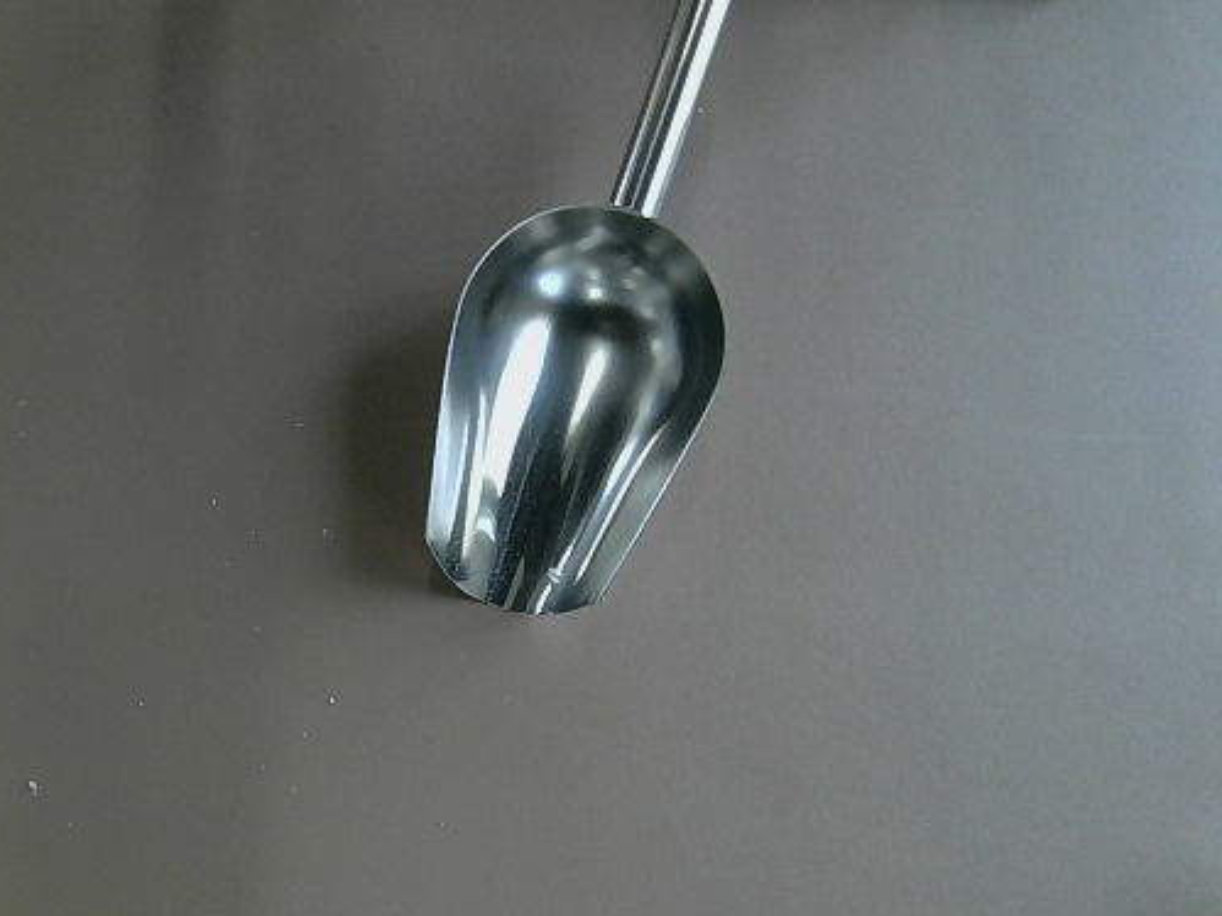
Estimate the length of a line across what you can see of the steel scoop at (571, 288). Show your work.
Actual span ≈ 8.8 cm
Endpoints: (472, 274), (721, 310)
Apparent span = sqrt((721 - 472)^2 + (310 - 274)^2) = 252 px
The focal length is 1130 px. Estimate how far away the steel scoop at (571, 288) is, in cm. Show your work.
Distance from the camera = focal length * actual span / apparent span = 1130 * 8.8 / 252 = 39.5 cm
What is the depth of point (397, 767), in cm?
41.8
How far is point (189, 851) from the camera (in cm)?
41.3
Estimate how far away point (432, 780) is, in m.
0.42
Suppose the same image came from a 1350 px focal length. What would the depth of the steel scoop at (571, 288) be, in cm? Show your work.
Distance from the camera = focal length * actual span / apparent span = 1350 * 8.8 / 252 = 47.1 cm
